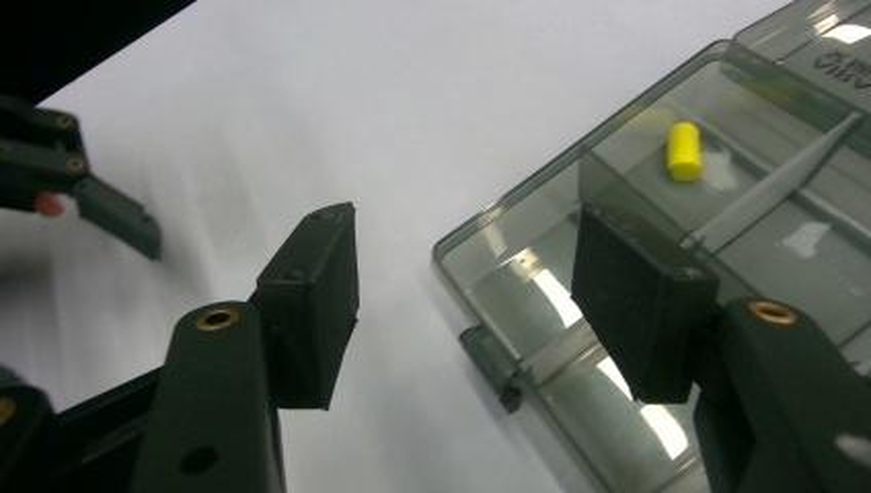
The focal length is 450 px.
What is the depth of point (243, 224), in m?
0.234
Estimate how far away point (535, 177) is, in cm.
15.3
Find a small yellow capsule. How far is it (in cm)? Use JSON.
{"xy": [685, 140], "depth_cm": 17.7}
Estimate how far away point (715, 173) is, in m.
0.179
